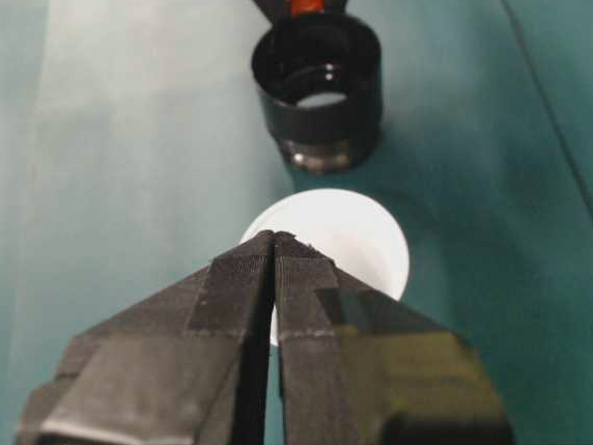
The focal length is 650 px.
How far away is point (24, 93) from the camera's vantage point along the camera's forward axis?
478 mm

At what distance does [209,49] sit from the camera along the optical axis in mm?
469

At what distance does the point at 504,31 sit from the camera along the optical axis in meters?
0.429

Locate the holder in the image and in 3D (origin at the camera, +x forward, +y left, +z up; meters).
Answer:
(317, 91), at (0.385, -0.012, 0.077)

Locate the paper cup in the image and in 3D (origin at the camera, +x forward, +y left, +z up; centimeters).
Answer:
[359,243], at (34.8, -3.3, -1.1)

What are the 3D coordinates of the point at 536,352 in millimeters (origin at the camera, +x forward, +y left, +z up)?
(312, -117, -63)

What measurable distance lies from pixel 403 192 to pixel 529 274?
0.084m

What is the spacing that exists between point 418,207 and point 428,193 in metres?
0.012

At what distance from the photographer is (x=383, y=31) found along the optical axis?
17.63 inches

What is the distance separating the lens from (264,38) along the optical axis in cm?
35.3

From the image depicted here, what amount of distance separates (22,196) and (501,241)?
30.0cm

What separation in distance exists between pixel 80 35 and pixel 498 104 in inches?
12.40

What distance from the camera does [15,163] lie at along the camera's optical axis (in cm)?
44.1

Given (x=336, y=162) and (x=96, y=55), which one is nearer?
(x=336, y=162)

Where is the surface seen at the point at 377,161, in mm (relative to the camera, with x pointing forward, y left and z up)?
(390, -49, 36)

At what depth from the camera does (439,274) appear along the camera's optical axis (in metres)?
0.343

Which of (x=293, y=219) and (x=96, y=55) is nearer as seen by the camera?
(x=293, y=219)

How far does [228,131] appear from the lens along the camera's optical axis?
0.423m

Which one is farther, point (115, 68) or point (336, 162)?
point (115, 68)
